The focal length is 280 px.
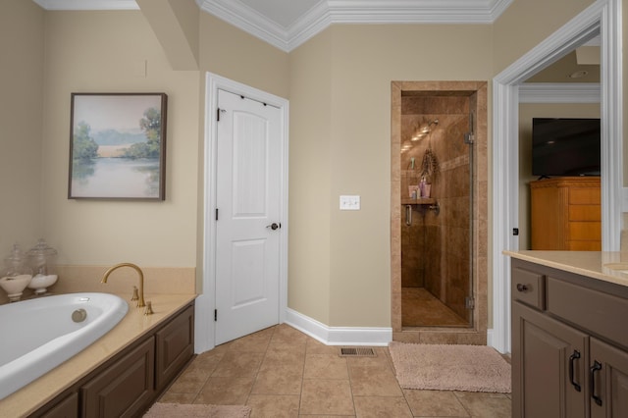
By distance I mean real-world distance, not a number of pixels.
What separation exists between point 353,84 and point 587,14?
56.7 inches

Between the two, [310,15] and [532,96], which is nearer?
[310,15]

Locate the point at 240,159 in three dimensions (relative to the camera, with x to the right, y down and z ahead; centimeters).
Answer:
(-65, -44, 246)

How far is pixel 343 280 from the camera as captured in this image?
2369mm

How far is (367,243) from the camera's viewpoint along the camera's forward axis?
236 centimetres

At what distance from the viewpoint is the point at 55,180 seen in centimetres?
218

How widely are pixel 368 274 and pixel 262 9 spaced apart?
2475 mm

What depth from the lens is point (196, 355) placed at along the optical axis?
2.14 m

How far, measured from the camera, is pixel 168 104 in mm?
2203

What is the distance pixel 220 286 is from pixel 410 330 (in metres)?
1.66

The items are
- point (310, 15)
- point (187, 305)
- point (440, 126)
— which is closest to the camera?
point (187, 305)

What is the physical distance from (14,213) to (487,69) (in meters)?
3.84

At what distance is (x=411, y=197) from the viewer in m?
3.85

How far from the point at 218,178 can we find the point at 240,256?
2.34 feet

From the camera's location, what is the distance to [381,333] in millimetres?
2328

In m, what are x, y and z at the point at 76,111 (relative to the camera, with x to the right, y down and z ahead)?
(-1.86, -0.76, 2.16)

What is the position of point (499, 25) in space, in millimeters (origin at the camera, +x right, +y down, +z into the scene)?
(1513, -1497, 2252)

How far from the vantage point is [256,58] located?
2539 millimetres

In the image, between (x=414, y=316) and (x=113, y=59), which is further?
(x=414, y=316)

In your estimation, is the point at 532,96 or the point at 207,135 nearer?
the point at 207,135

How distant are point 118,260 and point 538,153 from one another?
4209 millimetres

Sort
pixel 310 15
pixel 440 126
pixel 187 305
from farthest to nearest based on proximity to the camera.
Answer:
pixel 440 126, pixel 310 15, pixel 187 305

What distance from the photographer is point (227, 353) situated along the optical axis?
2.17 m
